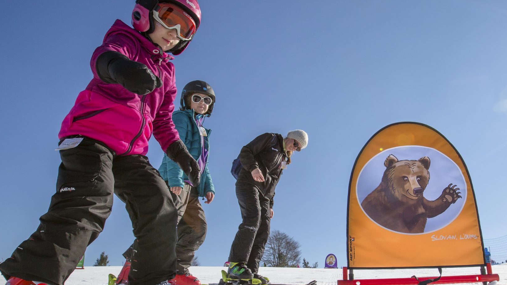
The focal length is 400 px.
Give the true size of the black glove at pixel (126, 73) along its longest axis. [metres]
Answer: 0.2
